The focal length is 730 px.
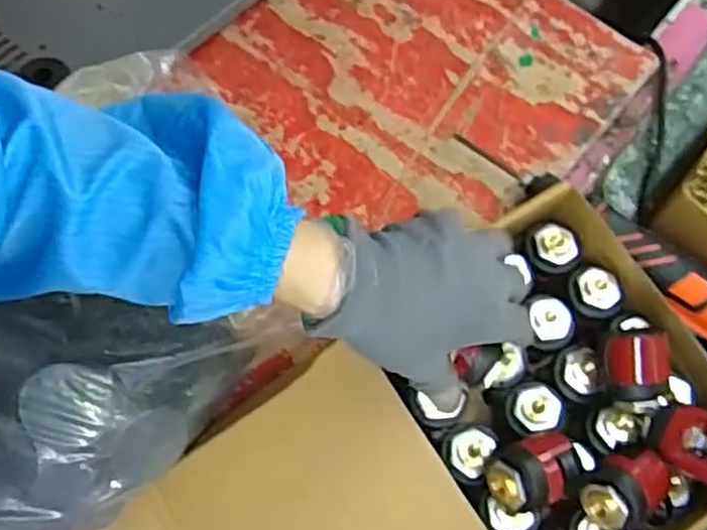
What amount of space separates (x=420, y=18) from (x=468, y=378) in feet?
1.21

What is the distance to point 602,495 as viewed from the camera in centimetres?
45.0

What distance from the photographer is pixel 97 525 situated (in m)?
0.42

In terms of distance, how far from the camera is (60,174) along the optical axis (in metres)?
0.33

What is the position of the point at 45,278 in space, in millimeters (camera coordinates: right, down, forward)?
(-149, 7, 352)

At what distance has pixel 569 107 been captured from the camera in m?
0.65

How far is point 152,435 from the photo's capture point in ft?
1.36

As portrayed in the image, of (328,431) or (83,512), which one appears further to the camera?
(328,431)

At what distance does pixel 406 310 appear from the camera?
375 mm

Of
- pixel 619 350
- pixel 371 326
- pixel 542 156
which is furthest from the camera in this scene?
pixel 542 156

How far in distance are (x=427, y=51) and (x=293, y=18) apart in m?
0.13

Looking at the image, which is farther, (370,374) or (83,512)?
(370,374)

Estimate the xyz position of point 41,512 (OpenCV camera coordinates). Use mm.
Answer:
(-173, 138, 396)

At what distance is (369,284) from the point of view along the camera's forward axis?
0.36 metres

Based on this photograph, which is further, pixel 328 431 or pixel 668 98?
pixel 668 98

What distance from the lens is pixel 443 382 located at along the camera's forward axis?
421mm

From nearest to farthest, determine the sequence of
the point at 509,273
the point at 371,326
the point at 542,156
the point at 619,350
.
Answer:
1. the point at 371,326
2. the point at 509,273
3. the point at 619,350
4. the point at 542,156

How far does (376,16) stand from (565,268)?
0.991ft

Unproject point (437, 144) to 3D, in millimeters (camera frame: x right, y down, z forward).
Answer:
(72, -103, 633)

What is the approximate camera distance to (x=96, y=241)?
34.4 centimetres

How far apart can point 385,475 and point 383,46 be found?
383 mm

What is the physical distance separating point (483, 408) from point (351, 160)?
0.774 ft

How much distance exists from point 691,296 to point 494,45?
284 mm
